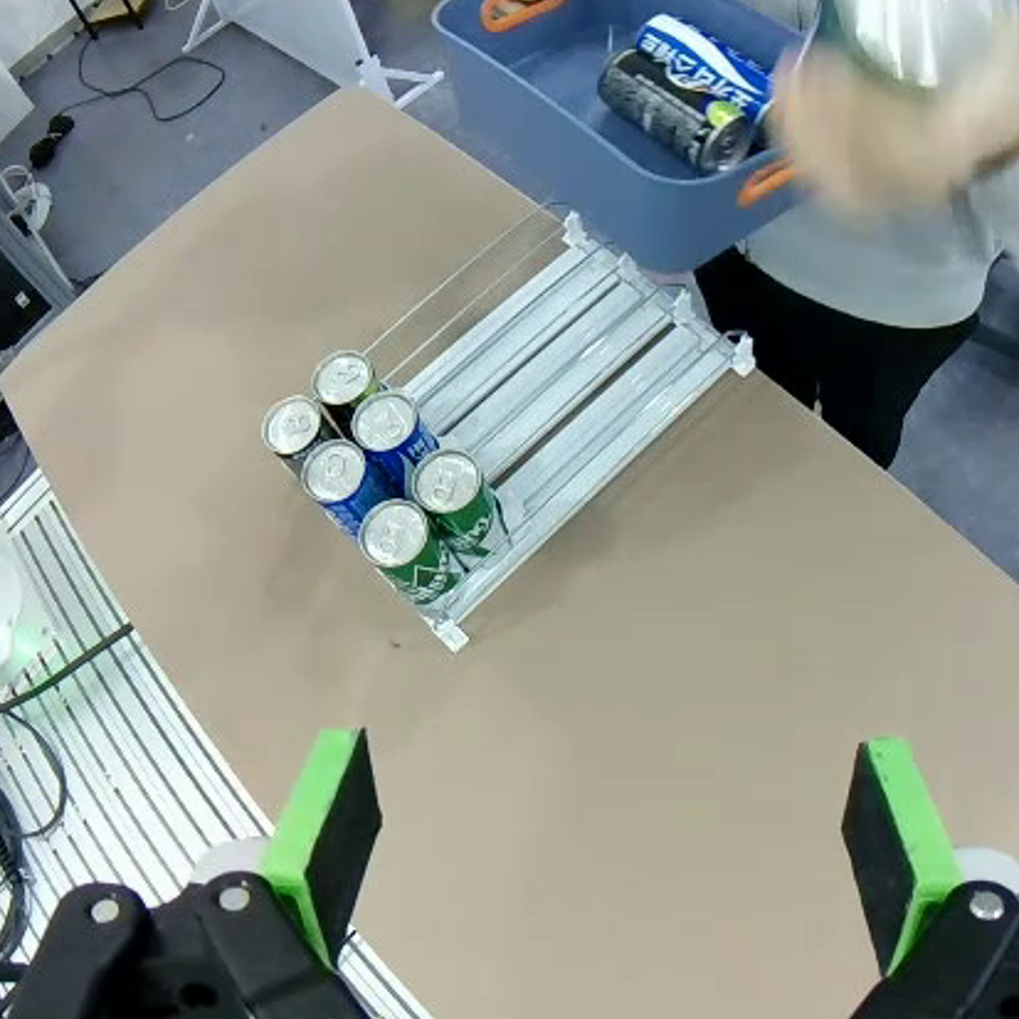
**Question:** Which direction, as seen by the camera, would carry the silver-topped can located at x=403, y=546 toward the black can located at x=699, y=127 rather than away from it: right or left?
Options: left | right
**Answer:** right

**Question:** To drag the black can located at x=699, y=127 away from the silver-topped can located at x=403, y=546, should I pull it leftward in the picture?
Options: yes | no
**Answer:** no

